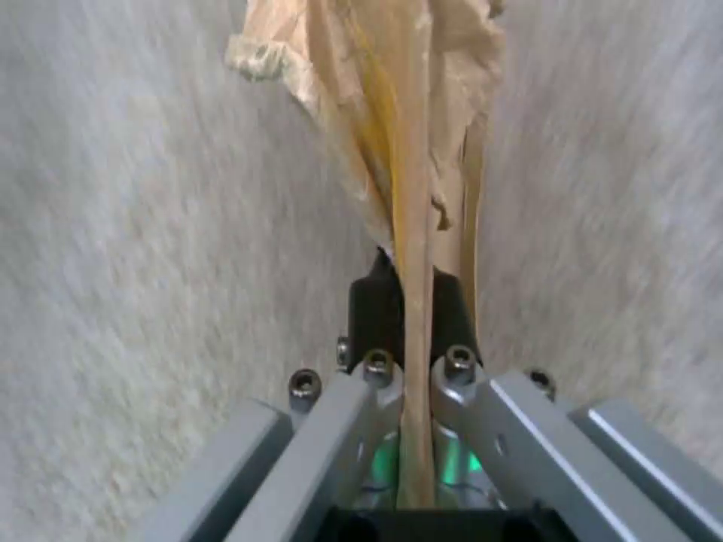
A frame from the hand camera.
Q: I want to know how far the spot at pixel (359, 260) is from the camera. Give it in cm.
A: approximately 16.5 cm
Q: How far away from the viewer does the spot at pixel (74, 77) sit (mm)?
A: approximately 193 mm
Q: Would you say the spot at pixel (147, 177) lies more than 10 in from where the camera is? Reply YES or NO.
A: NO
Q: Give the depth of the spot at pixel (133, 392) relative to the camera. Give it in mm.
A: approximately 184 mm
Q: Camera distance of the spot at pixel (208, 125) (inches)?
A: approximately 7.1 in
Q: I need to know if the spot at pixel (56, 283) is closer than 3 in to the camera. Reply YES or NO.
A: NO
